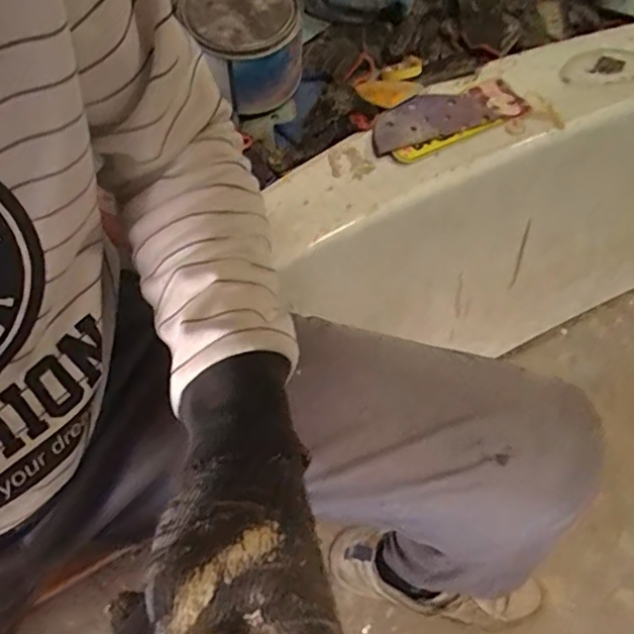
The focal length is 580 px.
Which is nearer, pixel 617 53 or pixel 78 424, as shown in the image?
pixel 78 424

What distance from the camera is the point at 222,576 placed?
0.694ft

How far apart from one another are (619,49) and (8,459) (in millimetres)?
645

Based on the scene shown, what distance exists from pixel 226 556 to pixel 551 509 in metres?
0.25

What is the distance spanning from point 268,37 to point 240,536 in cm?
47.1

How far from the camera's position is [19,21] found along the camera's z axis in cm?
22.3

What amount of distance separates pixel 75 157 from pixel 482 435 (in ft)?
0.93

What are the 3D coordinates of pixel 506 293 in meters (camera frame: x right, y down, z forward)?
(0.237, -0.030, 0.727)

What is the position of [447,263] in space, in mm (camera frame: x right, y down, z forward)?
(147, -60, 654)

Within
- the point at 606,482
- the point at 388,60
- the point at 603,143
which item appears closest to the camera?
the point at 603,143

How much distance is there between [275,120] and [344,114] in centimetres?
8.0

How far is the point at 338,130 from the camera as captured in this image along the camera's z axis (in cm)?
59.9

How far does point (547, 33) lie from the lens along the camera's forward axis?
620 millimetres

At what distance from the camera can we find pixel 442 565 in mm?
583

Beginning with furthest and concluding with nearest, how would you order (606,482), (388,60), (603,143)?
(606,482)
(388,60)
(603,143)

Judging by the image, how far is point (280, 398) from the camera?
0.933 feet

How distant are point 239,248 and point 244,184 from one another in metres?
0.05

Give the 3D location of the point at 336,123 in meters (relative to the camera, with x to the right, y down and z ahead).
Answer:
(0.020, -0.199, 0.596)

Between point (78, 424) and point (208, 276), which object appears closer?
point (208, 276)

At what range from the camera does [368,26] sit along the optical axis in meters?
0.65

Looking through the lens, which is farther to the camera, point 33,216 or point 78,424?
point 78,424

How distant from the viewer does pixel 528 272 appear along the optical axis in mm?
715

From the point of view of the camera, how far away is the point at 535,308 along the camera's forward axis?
2.451ft
